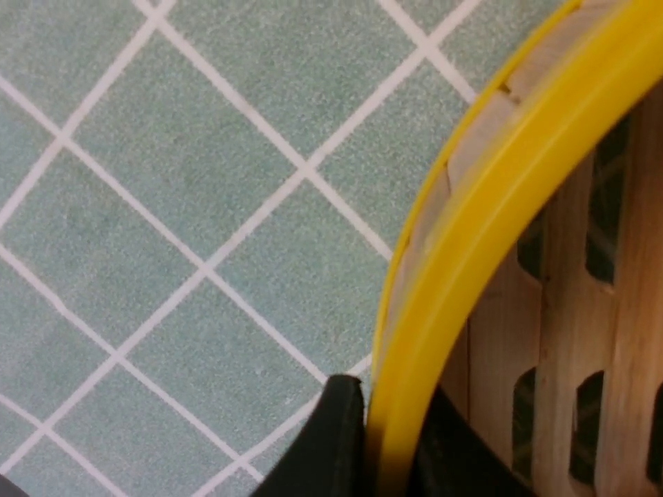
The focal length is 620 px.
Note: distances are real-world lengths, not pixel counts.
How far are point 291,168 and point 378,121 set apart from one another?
26mm

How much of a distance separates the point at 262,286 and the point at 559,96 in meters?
0.12

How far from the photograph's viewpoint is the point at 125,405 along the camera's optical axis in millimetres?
203

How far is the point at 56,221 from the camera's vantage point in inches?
7.42

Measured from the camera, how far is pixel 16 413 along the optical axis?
8.48 inches

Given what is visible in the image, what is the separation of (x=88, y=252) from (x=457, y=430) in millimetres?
136

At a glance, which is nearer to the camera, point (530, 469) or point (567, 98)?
point (567, 98)

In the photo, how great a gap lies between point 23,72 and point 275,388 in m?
0.11

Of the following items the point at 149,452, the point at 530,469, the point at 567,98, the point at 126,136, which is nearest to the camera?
the point at 567,98

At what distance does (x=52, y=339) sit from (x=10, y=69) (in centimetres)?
8.2

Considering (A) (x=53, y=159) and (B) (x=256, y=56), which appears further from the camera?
(A) (x=53, y=159)

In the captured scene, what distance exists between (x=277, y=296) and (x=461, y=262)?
0.11 metres

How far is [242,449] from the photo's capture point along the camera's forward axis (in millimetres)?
195

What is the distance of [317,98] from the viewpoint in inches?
6.21

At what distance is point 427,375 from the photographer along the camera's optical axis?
3.23 inches

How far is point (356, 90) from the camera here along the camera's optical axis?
15.5 centimetres

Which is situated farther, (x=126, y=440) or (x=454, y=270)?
(x=126, y=440)

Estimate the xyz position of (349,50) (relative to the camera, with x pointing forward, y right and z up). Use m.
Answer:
(0.152, 0.004, 0.048)

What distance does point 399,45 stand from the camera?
14.9 cm

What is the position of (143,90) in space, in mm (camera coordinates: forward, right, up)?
(168, -49, 41)

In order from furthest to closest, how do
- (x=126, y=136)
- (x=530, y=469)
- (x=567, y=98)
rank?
(x=126, y=136), (x=530, y=469), (x=567, y=98)

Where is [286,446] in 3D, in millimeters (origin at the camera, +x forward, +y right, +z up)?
(191, -14, -61)

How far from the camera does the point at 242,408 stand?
19.1 cm
